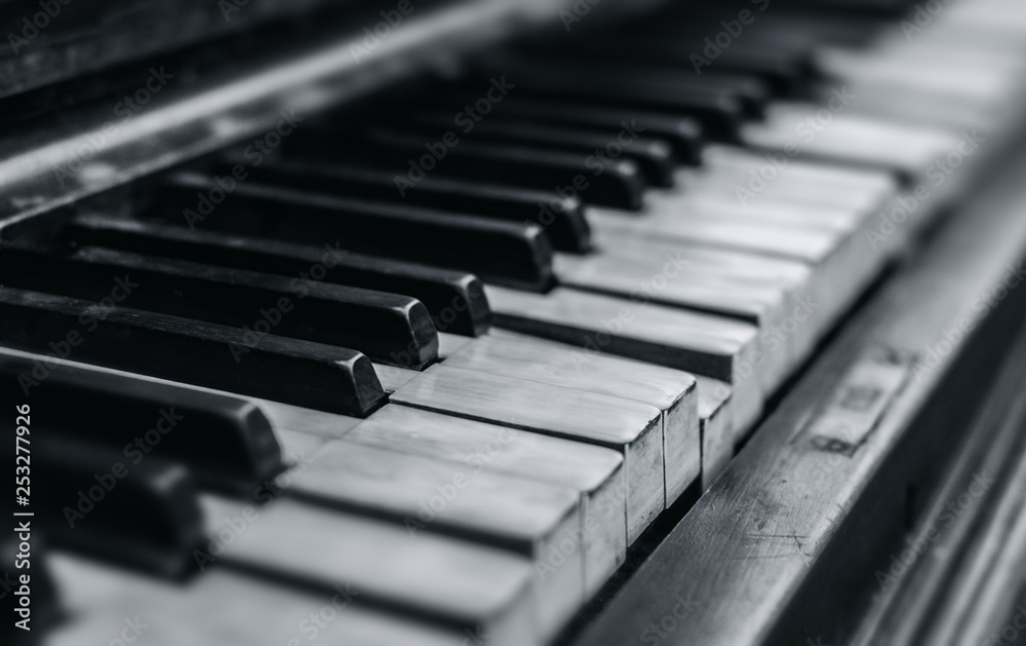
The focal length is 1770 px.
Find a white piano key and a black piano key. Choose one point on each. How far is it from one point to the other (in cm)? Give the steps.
White piano key: at (459, 510), depth ≈ 26.4 cm
Black piano key: at (302, 265), depth ≈ 33.9 cm
Gap across the image ≈ 5.1 cm
Depth gap = 33.9 - 26.4 = 7.5 cm
Total distance = sqrt(gap across the image^2 + depth gap^2) = sqrt(5.1^2 + 7.5^2) = 9.1 cm
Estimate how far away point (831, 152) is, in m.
0.442
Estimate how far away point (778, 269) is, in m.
0.359
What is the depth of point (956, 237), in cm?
42.5
